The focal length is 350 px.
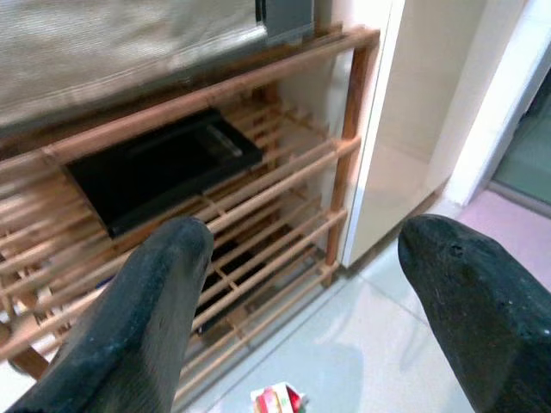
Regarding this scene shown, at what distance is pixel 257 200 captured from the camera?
0.516 meters

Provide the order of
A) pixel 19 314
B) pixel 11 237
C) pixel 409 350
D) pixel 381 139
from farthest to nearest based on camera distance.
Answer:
pixel 409 350
pixel 381 139
pixel 11 237
pixel 19 314

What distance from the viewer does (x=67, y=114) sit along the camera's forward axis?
0.967 ft

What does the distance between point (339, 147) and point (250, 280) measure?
295 mm

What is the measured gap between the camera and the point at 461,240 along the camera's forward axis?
0.249 feet

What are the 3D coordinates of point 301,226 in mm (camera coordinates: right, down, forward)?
(56, 52, 741)

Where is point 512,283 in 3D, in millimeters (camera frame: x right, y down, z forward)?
(44, 15, 63)

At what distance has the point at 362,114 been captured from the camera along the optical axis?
2.024 ft

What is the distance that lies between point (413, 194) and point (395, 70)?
478 mm

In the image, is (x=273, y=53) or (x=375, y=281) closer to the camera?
(x=273, y=53)

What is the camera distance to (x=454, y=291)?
0.075 meters

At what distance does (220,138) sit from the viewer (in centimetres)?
56.7

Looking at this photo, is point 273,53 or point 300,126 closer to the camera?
point 273,53

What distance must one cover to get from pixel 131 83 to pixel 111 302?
300 mm

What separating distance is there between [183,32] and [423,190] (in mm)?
845

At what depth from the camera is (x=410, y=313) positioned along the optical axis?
88.1cm

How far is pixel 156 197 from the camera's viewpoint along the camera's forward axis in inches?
18.79

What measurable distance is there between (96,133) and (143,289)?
0.285 metres

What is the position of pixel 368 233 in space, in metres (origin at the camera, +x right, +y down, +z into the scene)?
(0.230, 0.077, 0.854)

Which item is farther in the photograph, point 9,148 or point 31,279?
point 31,279

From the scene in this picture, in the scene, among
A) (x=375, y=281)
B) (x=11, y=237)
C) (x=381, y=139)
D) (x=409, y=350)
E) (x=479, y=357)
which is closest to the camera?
(x=479, y=357)

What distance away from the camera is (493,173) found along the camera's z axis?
3.912 feet

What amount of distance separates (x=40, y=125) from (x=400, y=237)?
1.010 ft
